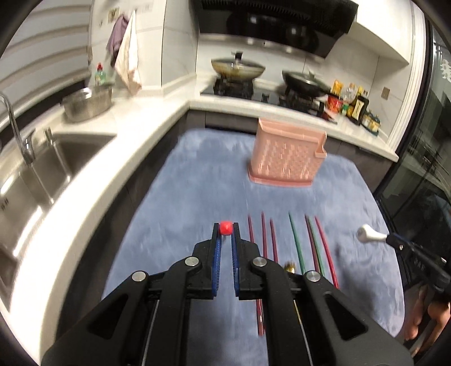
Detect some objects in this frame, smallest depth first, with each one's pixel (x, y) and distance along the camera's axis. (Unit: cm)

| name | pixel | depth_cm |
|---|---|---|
| red chopstick | [258, 305] | 22.6 |
| pink plastic basket | [283, 154] | 37.4 |
| white towel | [126, 65] | 54.0 |
| green dish soap bottle | [100, 76] | 57.8 |
| stainless steel pot | [236, 69] | 74.7 |
| black wok | [305, 84] | 76.5 |

